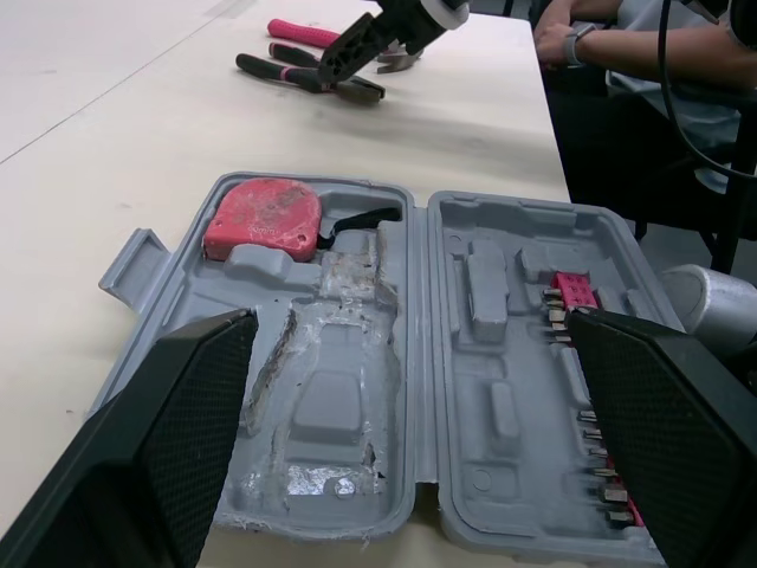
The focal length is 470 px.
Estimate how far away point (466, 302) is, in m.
0.236
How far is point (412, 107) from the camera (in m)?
0.422
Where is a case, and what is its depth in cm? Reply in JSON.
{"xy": [408, 366], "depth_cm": 19.3}
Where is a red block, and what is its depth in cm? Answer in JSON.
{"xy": [275, 213], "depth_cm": 25.8}
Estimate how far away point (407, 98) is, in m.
0.434
